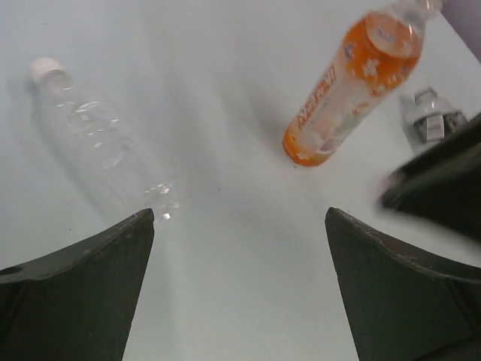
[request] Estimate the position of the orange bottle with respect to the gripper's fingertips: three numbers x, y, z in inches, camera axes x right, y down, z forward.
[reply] [4.3, -4.7, 3.2]
